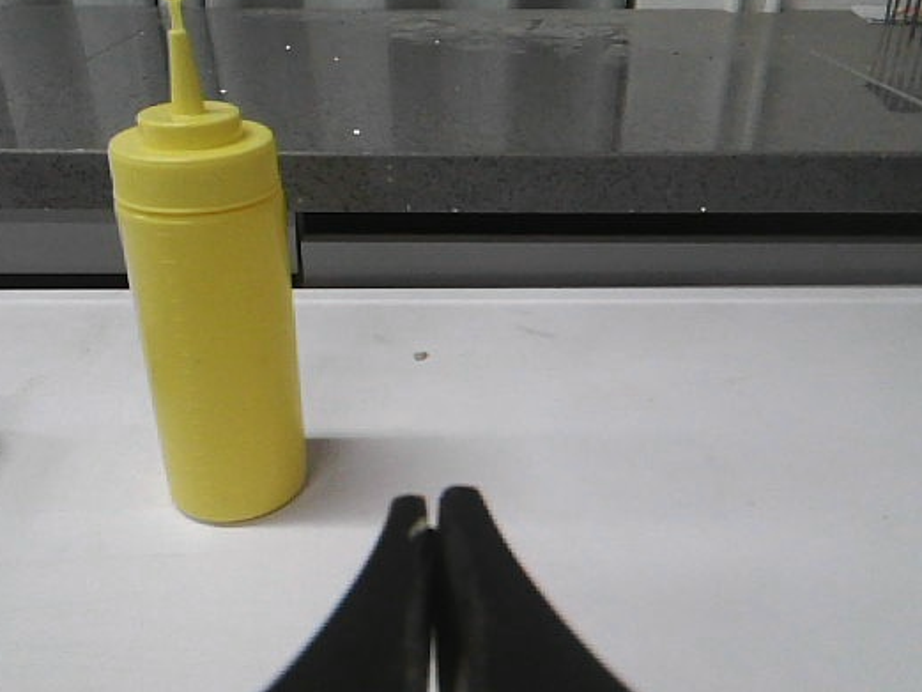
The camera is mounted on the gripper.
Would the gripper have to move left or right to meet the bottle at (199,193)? Left.
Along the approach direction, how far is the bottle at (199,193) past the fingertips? 207 mm.
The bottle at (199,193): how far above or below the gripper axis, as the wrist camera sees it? 4 mm up.
